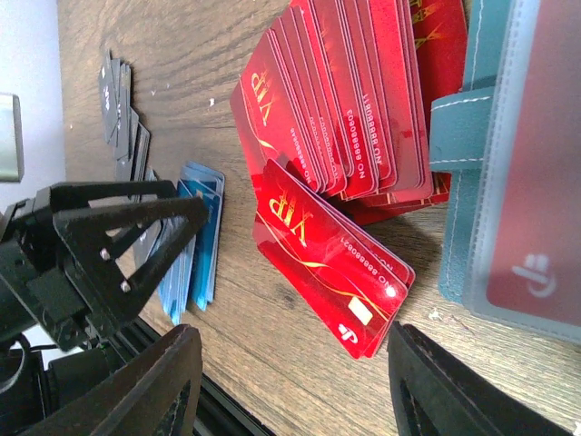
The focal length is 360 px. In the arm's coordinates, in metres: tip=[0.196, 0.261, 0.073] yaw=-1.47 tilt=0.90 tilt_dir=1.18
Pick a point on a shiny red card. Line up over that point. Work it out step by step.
Shiny red card: pixel (321, 253)
Where the gripper would land: (398, 307)
Gap right in the image ≈ -0.035 m
Gap up in the image ≈ 0.016 m
Image right, in the arm's axes = (cos(yaw), sin(yaw)) = (cos(-1.47), sin(-1.47)) = (0.101, -0.995)
Image up, in the arm's axes = (-sin(yaw), cos(yaw)) = (0.995, 0.101)
Move = gap right × image right + gap up × image up = -0.035 × (0.101, -0.995) + 0.016 × (0.995, 0.101) = (0.012, 0.036) m
New position = tip + move = (0.196, 0.261) + (0.012, 0.036) = (0.208, 0.297) m
Length of the move = √(0.012² + 0.036²) = 0.038 m
Lined up before the move (within 0.02 m)? 0.038 ≥ 0.02, so no
